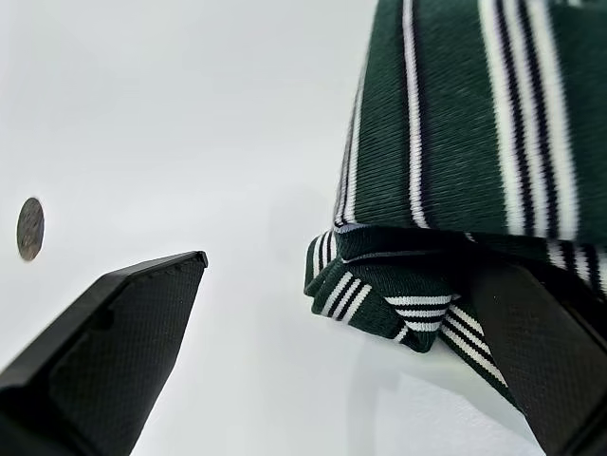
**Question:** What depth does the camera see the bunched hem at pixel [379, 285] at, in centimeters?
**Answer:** ~9.7 cm

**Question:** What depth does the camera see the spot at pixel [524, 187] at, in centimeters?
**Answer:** ~6.2 cm

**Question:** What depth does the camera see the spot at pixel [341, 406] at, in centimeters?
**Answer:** ~12.5 cm

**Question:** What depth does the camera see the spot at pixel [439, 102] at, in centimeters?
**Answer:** ~7.1 cm

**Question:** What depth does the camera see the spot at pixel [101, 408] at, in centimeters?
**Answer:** ~5.4 cm

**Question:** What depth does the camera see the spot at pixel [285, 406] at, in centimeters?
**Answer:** ~13.6 cm

